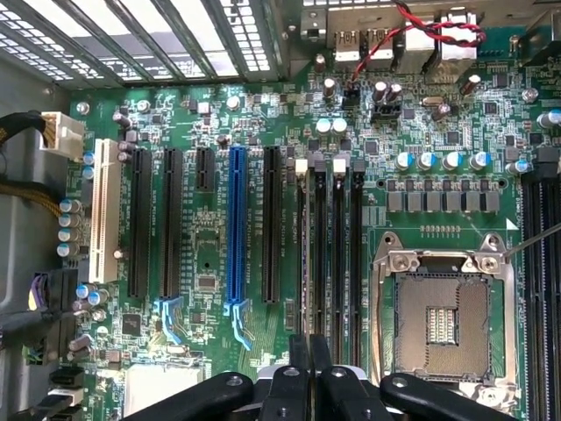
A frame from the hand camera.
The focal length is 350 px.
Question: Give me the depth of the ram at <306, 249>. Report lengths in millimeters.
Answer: Approx. 198 mm.

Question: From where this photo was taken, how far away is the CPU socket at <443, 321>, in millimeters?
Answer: Approx. 191 mm.

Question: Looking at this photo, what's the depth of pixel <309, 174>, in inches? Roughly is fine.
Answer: Approx. 8 in.

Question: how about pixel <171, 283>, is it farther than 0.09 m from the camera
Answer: Yes.

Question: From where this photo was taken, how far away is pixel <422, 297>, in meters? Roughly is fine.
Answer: Approx. 0.19 m.

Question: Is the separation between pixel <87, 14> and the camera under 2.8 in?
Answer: No.

